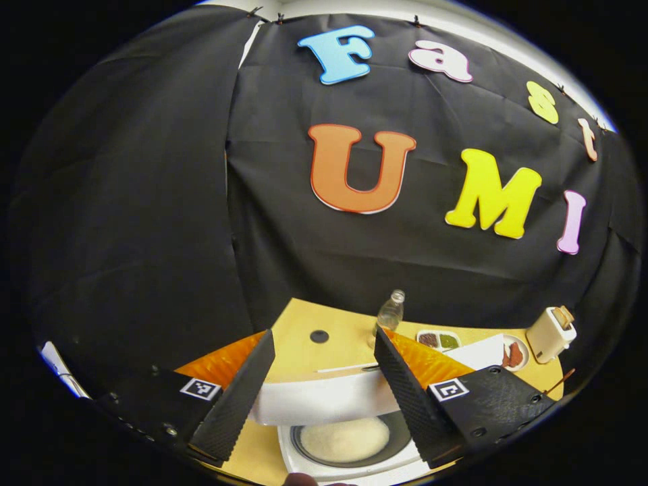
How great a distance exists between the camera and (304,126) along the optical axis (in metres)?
0.532

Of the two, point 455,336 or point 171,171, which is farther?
point 455,336

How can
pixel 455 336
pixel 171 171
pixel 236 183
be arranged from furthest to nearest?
pixel 236 183
pixel 455 336
pixel 171 171

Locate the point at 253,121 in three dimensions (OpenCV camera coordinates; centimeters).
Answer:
(-21.8, -41.6, 53.1)

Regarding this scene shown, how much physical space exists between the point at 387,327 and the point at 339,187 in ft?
1.412

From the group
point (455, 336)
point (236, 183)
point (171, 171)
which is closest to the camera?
point (171, 171)

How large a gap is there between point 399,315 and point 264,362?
396 mm

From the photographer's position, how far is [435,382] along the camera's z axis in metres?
0.072

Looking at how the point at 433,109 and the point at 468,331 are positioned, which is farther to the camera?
the point at 468,331

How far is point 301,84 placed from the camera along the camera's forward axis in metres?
0.477

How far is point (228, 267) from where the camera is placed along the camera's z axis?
0.687 meters

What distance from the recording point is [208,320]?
24.86 inches

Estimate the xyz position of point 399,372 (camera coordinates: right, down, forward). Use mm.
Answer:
(41, 81, 94)

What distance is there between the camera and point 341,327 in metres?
0.556

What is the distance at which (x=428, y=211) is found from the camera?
55.9 centimetres

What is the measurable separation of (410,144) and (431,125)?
0.100 metres

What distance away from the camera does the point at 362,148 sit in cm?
53.5

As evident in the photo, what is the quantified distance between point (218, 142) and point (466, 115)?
737 millimetres

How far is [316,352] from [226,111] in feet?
2.664

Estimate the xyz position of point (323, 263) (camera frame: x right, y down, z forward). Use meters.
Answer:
(-0.001, 0.071, 0.649)

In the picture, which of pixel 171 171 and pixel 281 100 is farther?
pixel 281 100

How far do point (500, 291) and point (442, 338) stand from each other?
335mm

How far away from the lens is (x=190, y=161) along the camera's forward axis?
461 mm
